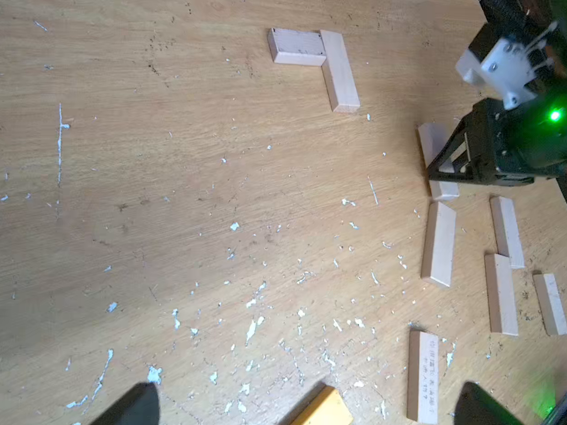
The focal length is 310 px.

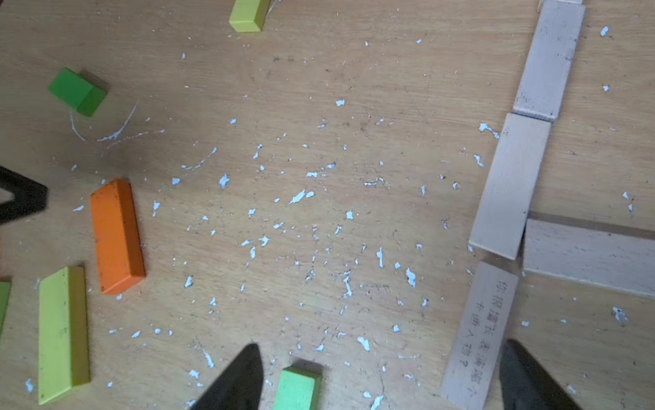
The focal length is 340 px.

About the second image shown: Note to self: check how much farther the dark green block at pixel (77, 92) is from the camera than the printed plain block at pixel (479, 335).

around 7.2 inches

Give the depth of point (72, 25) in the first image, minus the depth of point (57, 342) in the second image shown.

-1.7 inches

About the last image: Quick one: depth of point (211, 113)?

around 12.9 inches

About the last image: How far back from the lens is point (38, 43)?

around 17.8 inches

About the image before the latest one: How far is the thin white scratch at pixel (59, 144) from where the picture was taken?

around 9.1 inches

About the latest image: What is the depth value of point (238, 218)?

around 11.3 inches

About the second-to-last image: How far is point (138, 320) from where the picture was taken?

around 8.6 inches

